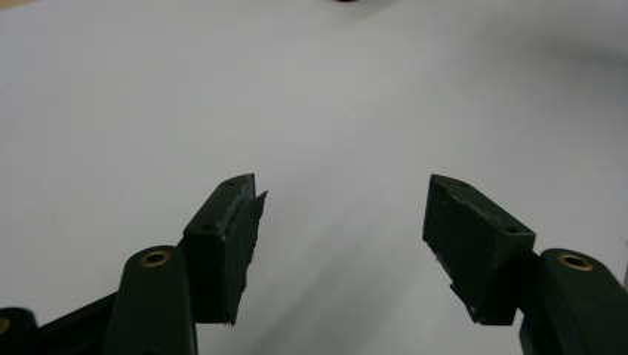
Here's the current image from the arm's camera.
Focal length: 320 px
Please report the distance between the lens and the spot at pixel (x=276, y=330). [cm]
Approximately 15.9 centimeters.

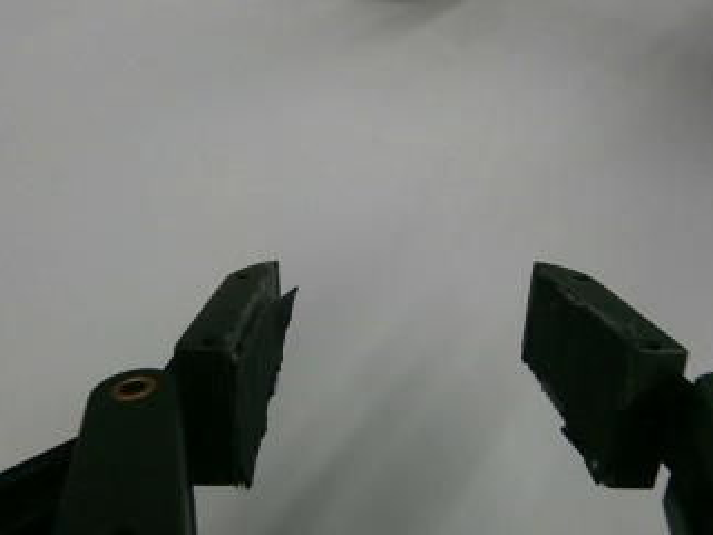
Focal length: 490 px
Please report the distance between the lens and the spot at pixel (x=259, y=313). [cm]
Approximately 8.6 centimeters.

